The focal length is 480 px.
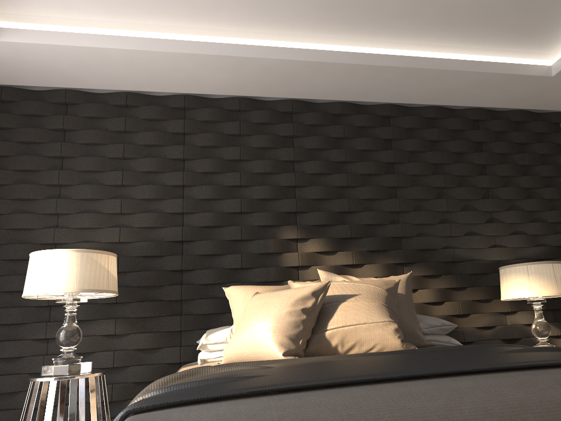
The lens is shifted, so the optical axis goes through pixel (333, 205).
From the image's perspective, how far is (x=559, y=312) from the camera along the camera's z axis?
3804mm

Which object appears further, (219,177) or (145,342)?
(219,177)

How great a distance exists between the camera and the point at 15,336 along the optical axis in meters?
2.97

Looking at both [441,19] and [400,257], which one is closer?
[441,19]

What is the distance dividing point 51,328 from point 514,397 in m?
2.80

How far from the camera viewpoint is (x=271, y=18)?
10.0 feet

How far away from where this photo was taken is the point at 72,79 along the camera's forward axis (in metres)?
3.28

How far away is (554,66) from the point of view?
3627 millimetres

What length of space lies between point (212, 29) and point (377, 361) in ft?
7.83

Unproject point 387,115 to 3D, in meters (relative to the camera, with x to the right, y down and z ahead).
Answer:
(0.44, -0.73, 3.90)

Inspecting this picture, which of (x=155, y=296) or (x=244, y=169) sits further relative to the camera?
(x=244, y=169)

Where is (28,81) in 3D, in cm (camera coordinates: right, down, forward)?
(-207, -84, 328)

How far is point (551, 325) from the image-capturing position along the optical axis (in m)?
3.73

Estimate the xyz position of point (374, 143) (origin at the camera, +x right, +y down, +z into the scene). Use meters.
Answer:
(0.32, -0.49, 3.79)

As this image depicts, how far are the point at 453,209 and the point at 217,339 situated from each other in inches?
81.0

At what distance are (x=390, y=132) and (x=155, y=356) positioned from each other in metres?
2.35

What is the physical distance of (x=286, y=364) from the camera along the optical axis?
1.88 meters

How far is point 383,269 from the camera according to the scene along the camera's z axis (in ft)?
11.6

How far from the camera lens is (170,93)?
3.63 meters

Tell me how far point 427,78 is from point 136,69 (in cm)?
204

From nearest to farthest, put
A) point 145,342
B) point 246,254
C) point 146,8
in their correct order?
point 146,8 → point 145,342 → point 246,254

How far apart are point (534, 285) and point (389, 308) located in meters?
1.23

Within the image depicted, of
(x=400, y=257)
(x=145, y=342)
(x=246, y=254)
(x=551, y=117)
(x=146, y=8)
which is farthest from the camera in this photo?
(x=551, y=117)
